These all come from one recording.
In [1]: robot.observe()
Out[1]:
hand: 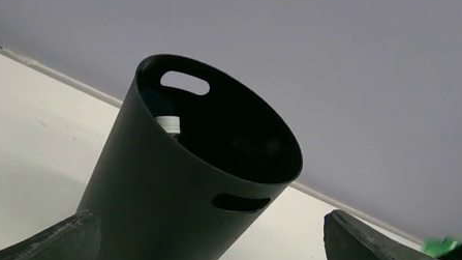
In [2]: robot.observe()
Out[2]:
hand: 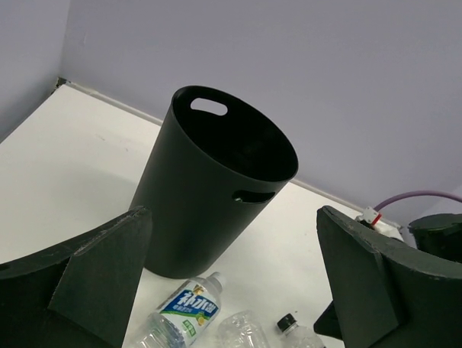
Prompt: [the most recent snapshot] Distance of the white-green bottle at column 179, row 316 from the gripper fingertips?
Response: 28.6 centimeters

